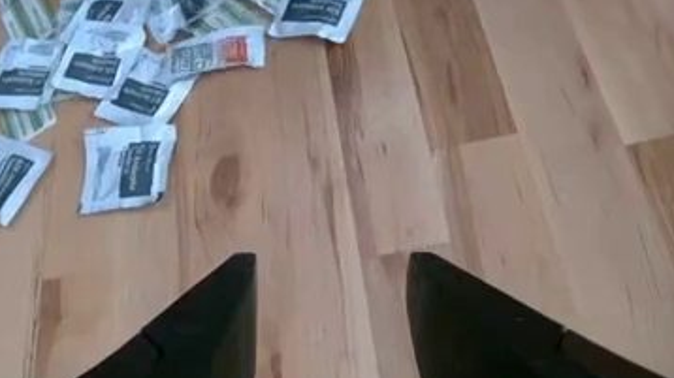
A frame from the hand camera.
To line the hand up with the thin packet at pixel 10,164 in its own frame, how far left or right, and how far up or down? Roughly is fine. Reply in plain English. Shift 18 centimetres left and 7 centimetres down.
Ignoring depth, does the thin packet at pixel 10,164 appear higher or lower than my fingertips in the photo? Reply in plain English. In the photo, the thin packet at pixel 10,164 appears higher than the fingertips.
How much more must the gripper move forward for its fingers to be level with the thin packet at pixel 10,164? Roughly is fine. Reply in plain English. Roughly 26 centimetres.
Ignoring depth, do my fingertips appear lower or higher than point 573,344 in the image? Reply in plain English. In the image, the fingertips appear higher than point 573,344.
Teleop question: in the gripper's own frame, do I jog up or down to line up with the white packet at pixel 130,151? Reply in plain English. You'd move down.
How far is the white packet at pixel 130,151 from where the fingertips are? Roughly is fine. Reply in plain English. roughly 27 centimetres
